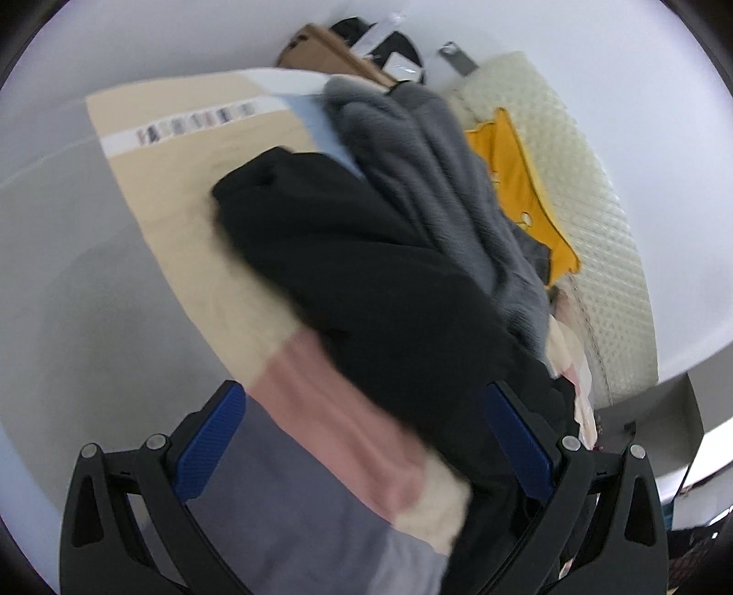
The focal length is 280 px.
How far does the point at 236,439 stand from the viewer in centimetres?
14.2

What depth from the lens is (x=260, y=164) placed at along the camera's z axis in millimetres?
193

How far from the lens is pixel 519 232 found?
0.707m

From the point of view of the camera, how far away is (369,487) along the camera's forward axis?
18.4 centimetres

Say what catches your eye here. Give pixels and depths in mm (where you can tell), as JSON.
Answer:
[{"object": "bedspread", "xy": [183, 192], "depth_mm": 174}, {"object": "nightstand", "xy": [330, 51]}]

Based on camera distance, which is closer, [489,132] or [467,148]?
[467,148]

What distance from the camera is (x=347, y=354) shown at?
0.206 metres

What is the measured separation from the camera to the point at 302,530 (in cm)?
13.8

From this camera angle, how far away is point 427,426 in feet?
0.712

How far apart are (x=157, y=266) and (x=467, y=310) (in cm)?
25.4

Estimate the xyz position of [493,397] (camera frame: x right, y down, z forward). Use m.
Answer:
(0.053, 0.039, 0.101)

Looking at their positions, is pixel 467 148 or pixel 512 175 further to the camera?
pixel 512 175

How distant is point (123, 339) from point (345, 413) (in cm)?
15.8

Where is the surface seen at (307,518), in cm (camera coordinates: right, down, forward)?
(-3.7, 14.4, 14.4)

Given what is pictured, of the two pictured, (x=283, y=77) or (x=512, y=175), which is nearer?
(x=283, y=77)

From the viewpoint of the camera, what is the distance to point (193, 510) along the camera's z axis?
103 millimetres

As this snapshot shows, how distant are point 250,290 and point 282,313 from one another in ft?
0.094

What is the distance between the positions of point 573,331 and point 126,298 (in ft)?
3.915
